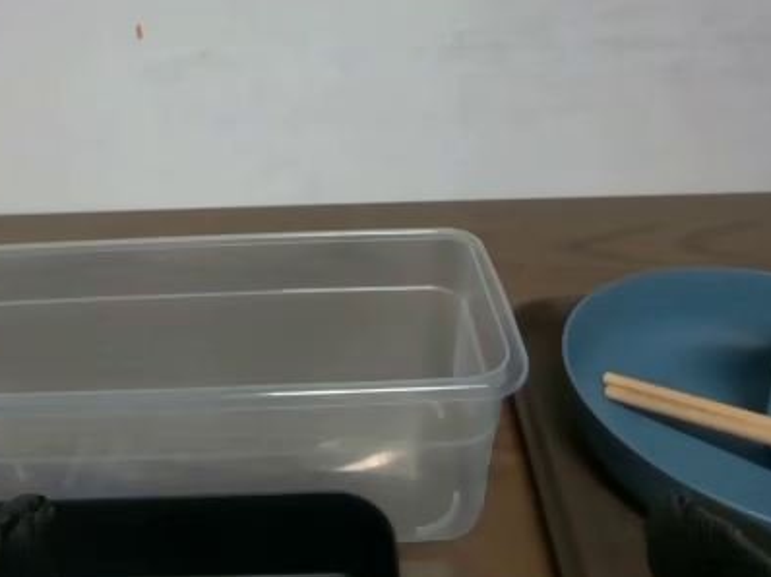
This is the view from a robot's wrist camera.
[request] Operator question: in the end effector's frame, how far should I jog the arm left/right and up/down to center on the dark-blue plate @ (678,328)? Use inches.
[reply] Right by 7.9 inches and down by 4.3 inches
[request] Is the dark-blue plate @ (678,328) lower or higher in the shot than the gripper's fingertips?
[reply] Higher
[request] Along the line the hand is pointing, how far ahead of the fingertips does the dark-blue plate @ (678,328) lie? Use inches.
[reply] 10.4 inches
